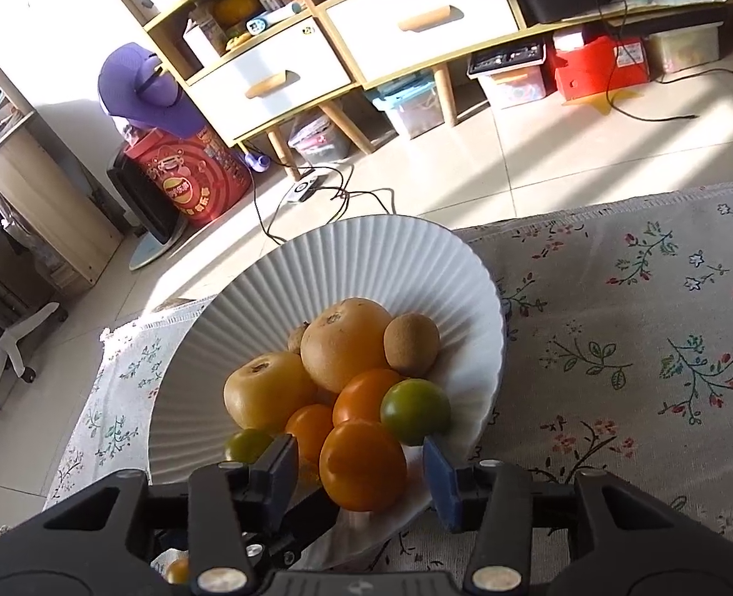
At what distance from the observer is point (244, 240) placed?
3.717 ft

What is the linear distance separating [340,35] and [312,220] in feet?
1.371

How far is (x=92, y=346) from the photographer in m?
1.226

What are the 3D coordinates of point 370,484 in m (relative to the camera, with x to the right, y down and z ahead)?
(0.002, 0.063, 0.149)

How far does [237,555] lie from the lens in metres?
0.059

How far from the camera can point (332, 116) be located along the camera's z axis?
3.444 feet

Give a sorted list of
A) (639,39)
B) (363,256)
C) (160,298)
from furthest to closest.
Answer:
(160,298)
(639,39)
(363,256)

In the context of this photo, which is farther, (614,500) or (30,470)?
(30,470)

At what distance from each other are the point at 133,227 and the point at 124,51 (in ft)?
2.700

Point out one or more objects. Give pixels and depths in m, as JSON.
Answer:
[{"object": "orange tangerine", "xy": [363, 465], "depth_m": 0.150}, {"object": "floral tablecloth", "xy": [675, 349], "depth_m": 0.174}, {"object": "white ribbed plate", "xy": [413, 268], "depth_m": 0.244}]

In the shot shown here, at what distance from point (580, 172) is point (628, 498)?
796 millimetres

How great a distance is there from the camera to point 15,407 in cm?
130.9

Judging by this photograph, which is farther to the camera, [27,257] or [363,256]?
[27,257]

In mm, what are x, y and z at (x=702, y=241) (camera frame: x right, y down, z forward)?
(180, -34, 201)

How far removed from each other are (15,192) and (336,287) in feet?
5.397

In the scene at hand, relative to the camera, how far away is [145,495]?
0.253ft

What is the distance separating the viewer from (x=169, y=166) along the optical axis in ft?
3.907

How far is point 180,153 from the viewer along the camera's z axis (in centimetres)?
117.9
